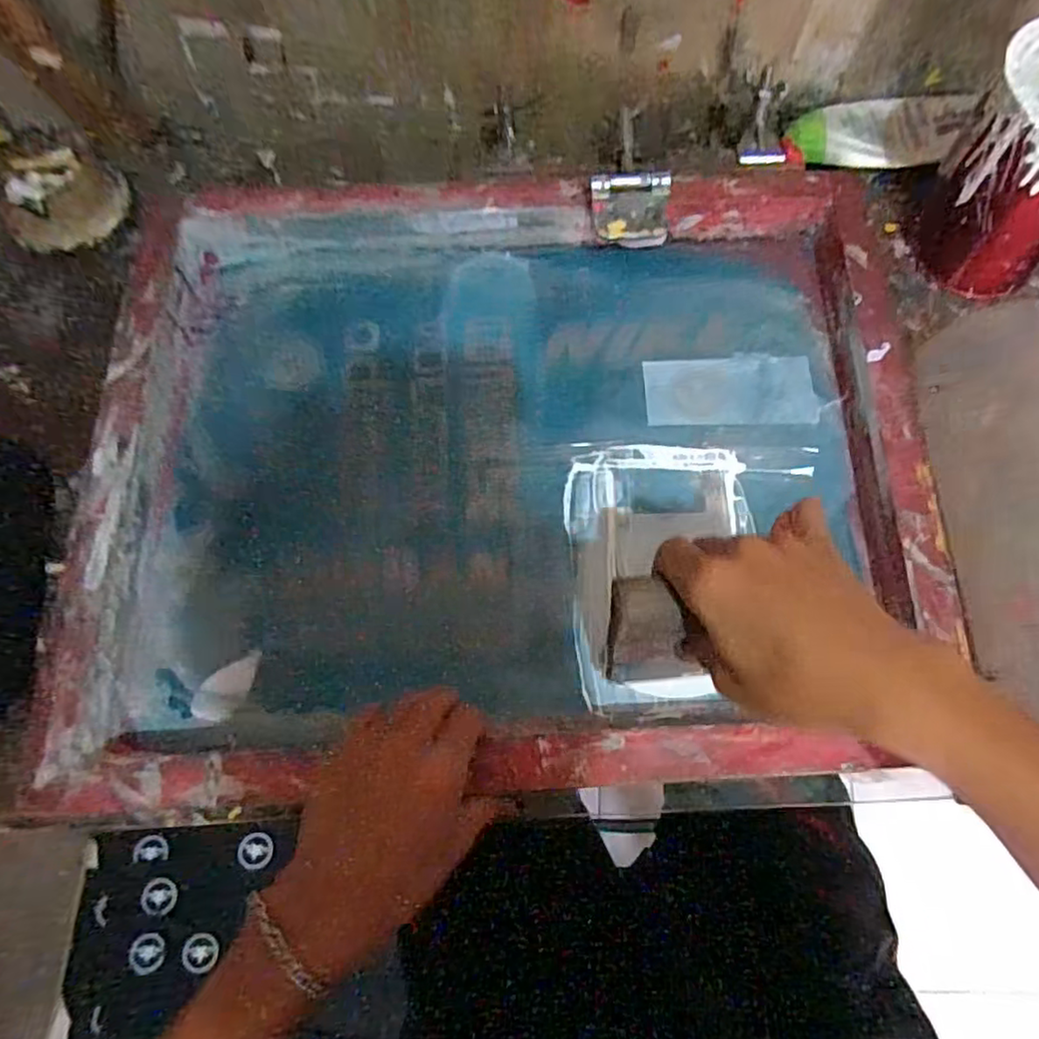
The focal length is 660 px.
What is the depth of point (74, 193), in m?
0.510
